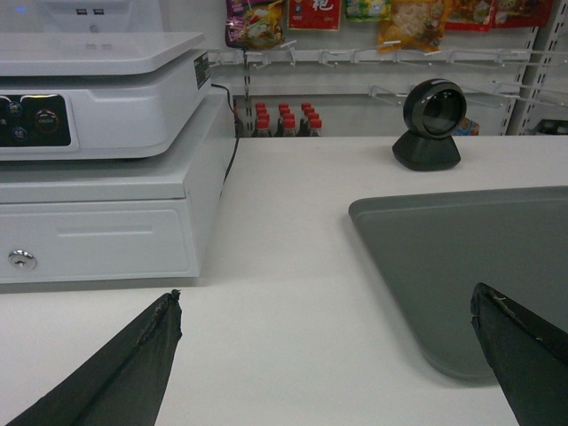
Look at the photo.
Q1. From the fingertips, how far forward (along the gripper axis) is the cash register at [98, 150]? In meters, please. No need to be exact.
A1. 0.19 meters

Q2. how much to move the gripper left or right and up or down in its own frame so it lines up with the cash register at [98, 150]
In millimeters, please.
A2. 152 millimeters left, 22 millimeters down

